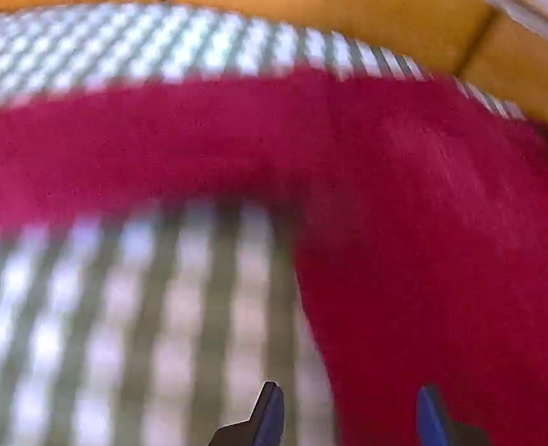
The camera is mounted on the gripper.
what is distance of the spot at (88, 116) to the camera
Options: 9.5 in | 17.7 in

9.5 in

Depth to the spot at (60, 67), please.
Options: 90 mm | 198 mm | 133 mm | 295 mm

295 mm

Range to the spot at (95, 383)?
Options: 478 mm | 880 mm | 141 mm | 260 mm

141 mm

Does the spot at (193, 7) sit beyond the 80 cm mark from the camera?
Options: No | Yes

No

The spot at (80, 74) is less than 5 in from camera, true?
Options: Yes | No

No

